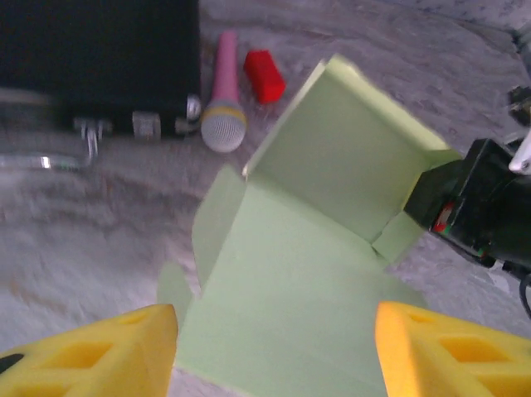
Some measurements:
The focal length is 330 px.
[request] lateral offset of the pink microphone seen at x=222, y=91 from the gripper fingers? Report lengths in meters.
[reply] Left by 0.058 m
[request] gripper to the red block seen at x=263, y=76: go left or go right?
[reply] Left
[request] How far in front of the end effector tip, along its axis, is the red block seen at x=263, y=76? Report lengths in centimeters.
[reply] 36.1 cm
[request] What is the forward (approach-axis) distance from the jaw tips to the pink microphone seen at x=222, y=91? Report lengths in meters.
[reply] 0.319 m
